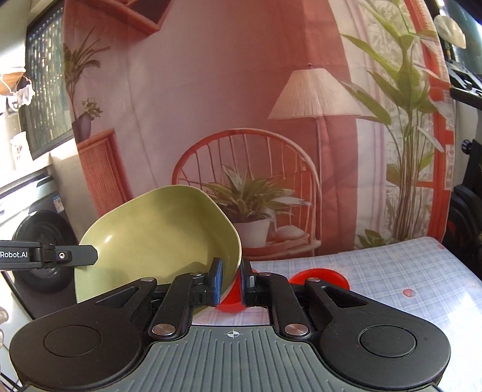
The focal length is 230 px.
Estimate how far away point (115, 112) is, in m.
0.555
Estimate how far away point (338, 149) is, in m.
0.518
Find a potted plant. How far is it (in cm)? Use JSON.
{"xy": [251, 203], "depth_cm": 61.2}
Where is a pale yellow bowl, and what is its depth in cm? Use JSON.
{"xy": [169, 232], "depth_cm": 19.9}
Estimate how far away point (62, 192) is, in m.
1.160
